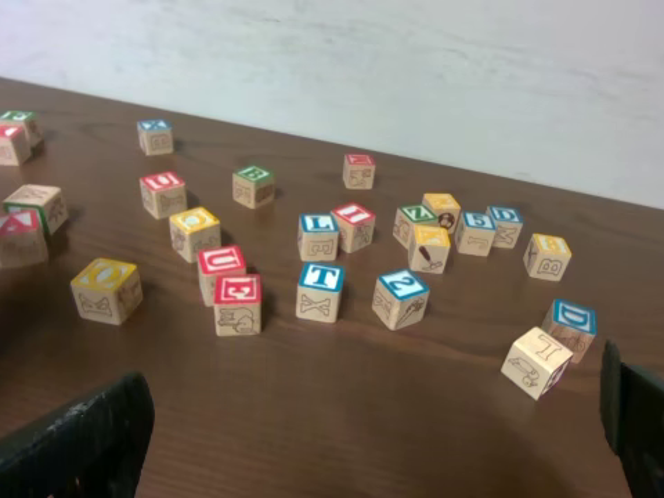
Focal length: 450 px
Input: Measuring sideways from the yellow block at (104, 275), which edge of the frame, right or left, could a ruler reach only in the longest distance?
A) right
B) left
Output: A) right
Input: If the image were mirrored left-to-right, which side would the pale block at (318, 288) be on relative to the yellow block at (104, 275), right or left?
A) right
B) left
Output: B) left
